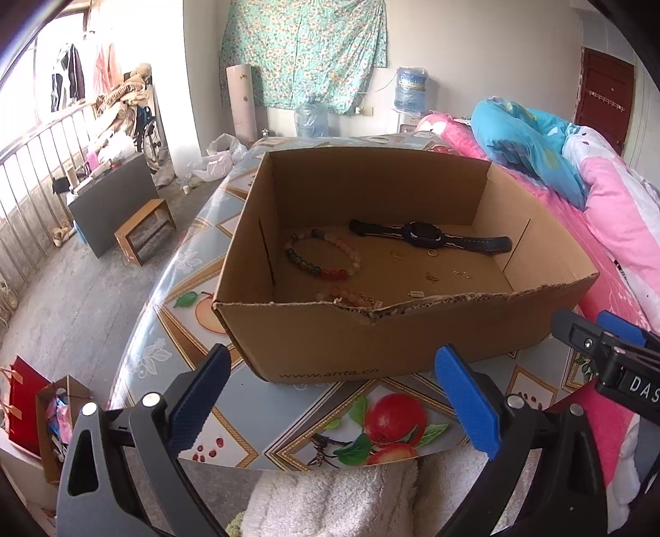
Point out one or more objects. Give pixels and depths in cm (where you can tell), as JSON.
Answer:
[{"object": "pink quilt", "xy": [619, 215]}, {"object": "fruit-patterned cloth", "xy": [288, 438], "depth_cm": 16.5}, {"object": "multicoloured bead bracelet", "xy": [324, 256]}, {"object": "white fluffy towel", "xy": [330, 499]}, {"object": "pink bead bracelet", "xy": [342, 295]}, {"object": "dark wristwatch", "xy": [429, 237], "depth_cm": 30.0}]

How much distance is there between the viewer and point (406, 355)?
0.166m

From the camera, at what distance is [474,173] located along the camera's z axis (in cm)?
28.0

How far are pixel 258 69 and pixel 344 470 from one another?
2.319 meters

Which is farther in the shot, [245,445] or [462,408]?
[245,445]

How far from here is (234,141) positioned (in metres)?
1.585

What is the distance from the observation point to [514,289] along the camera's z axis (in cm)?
25.4

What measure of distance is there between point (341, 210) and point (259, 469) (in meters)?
0.295

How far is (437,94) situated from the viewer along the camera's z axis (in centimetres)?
157.8

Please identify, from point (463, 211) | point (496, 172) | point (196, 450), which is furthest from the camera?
point (463, 211)

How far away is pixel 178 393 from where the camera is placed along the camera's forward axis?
0.068 m

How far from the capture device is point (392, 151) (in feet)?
0.850

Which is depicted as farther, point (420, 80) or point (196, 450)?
point (420, 80)

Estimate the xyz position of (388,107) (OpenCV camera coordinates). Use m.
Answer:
(0.489, -1.447, 1.753)

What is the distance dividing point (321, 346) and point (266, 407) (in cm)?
8.7

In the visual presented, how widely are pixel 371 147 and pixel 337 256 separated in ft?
0.436

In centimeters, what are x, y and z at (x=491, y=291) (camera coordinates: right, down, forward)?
(19.1, 1.5, 25.9)

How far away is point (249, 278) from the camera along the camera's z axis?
0.172 meters
